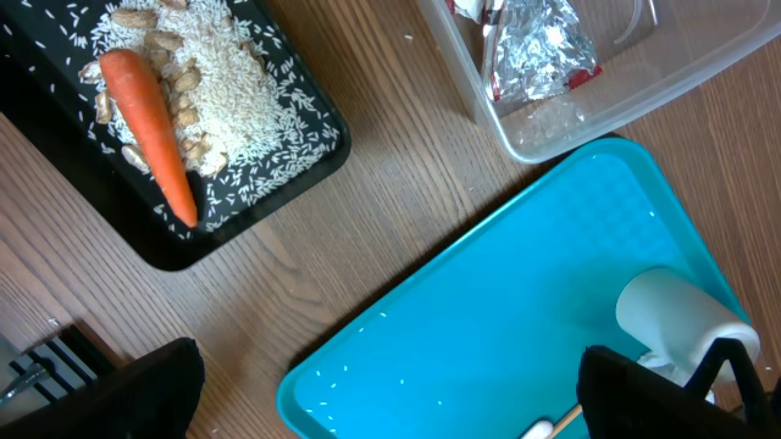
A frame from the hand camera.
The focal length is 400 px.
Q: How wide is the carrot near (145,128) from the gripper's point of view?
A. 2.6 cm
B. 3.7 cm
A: A.
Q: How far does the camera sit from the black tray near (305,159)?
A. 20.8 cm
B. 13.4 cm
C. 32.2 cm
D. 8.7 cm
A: C.
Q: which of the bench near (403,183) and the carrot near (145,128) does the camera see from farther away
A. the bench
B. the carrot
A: A.
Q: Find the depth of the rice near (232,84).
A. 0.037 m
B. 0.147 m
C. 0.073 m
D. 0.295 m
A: D.
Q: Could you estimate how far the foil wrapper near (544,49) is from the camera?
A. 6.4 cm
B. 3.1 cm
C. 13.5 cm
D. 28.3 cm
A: D.
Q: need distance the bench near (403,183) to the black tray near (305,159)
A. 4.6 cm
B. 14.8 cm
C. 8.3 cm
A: C.
